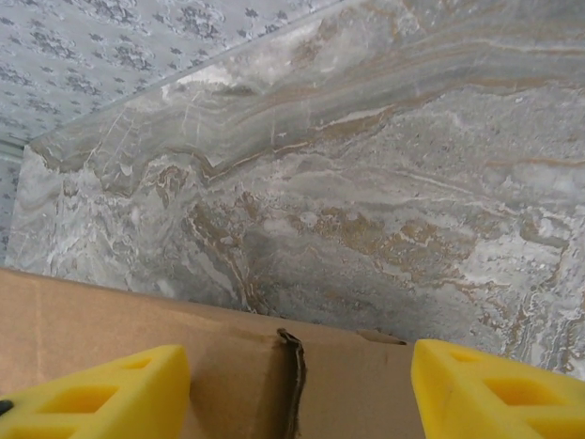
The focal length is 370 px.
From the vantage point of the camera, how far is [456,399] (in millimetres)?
69

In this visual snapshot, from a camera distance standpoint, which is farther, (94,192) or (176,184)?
(94,192)

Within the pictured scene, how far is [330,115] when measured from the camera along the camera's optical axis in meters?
0.319

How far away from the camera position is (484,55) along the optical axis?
0.257 metres

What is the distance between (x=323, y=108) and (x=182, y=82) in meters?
0.212

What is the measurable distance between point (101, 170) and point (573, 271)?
0.535 m

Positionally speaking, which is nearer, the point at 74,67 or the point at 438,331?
the point at 438,331

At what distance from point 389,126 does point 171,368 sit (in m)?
0.253

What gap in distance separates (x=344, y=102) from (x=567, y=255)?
0.646 ft

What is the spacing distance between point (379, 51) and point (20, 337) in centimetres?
30.4

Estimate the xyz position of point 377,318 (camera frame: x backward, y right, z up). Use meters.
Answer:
(-0.266, 0.062, -0.072)

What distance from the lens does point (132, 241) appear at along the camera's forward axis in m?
0.444

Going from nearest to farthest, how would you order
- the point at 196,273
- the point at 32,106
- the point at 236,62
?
the point at 196,273
the point at 236,62
the point at 32,106

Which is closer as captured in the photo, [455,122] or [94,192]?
[455,122]

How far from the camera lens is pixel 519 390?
71 millimetres

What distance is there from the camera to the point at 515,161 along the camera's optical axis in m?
0.234

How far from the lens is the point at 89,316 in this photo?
0.403 feet

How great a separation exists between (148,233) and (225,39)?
23.9 centimetres

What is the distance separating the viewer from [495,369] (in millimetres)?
72

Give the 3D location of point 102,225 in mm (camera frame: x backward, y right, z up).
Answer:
(-487, -252, -7)

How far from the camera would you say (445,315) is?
9.50 inches

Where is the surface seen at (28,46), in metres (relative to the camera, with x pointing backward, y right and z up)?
(-0.435, -0.313, 0.205)

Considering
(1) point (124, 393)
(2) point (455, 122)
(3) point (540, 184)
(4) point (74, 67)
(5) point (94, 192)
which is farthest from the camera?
(5) point (94, 192)
